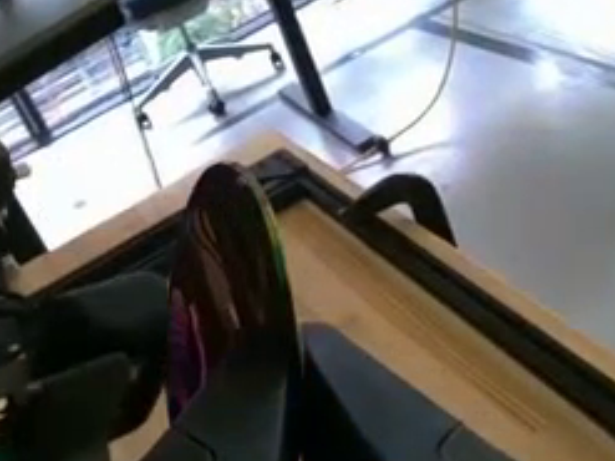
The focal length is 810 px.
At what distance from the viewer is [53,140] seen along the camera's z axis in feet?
12.892

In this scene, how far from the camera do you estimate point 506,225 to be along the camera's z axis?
238.7cm

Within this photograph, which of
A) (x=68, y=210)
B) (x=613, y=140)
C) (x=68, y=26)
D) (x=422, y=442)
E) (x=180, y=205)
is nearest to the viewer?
(x=422, y=442)

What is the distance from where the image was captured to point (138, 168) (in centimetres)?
336.5

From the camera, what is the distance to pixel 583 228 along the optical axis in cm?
226.6

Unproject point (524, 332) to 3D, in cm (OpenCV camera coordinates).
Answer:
(14.1, 6.8, 55.9)

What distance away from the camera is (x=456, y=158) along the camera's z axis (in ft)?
9.131

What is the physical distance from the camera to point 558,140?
266.9 cm

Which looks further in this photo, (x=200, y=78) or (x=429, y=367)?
(x=200, y=78)

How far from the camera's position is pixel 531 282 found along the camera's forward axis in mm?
2150

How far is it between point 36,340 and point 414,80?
328.5 centimetres

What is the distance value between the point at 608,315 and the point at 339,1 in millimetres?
2918

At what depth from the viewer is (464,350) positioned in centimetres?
58.0

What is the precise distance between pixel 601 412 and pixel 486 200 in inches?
81.18

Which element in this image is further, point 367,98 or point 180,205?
point 367,98

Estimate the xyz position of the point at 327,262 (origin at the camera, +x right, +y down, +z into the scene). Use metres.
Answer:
(0.015, 0.028, 0.721)

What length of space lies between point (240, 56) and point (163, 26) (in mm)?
493

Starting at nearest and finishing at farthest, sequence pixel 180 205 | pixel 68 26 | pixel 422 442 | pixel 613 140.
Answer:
pixel 422 442
pixel 180 205
pixel 68 26
pixel 613 140

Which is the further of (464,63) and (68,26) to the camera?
(464,63)

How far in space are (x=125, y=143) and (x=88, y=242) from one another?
9.330ft

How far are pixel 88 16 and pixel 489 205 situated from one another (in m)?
1.521

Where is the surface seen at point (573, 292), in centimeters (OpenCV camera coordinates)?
(64.0, 15.1, 206.5)

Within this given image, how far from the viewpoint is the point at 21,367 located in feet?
0.617
